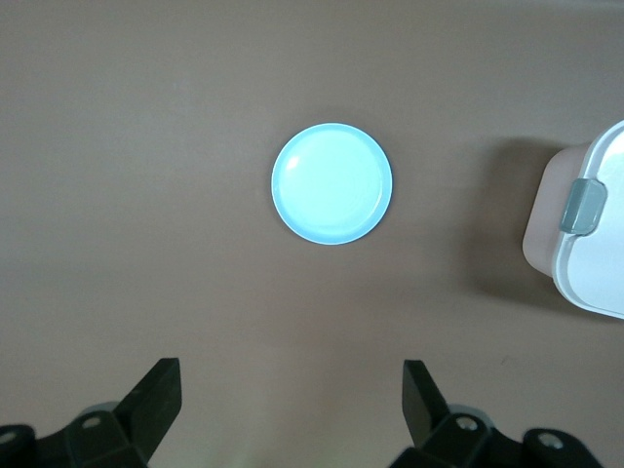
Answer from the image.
(1) How far is point x=420, y=133 from where the picture was taken? Use mm.
Solution: 586
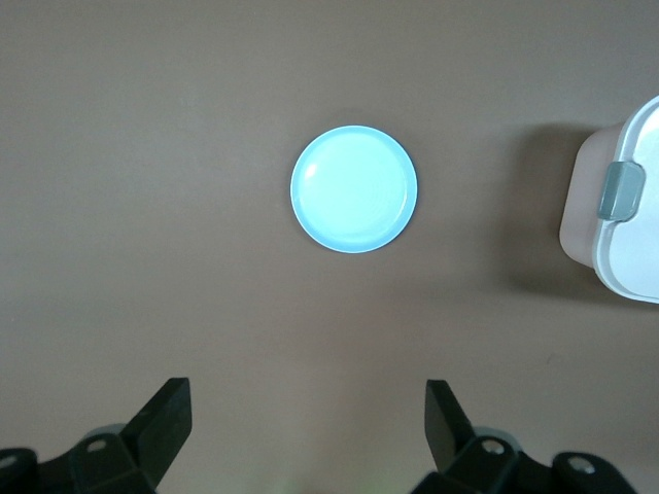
(2) How far is point x=96, y=207 from where the picture was taken? Use mm.
Solution: 626
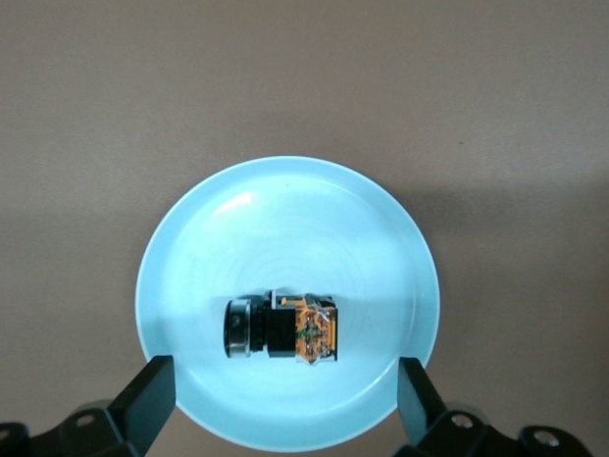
(3) How far is point x=395, y=164 from where the picture was taken? Use mm.
Solution: 245
